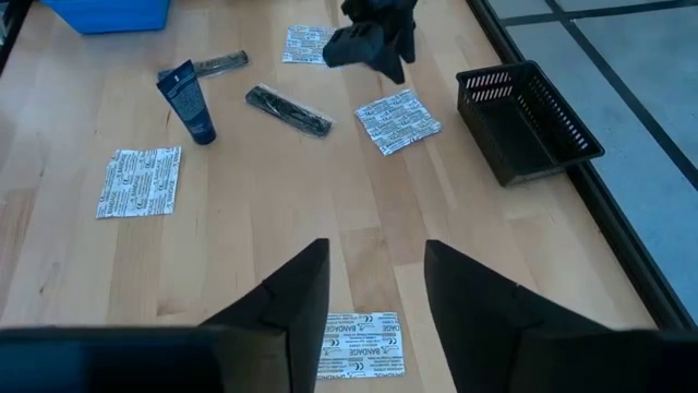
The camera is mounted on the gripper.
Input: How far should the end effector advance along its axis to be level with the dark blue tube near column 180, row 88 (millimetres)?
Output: About 289 millimetres, forward only.
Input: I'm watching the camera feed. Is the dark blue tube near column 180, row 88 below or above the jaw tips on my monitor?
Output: The dark blue tube near column 180, row 88 appears above the jaw tips in the picture.
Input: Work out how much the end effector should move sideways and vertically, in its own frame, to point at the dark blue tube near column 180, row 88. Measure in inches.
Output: You'd move 7.3 inches left and 1.2 inches up.
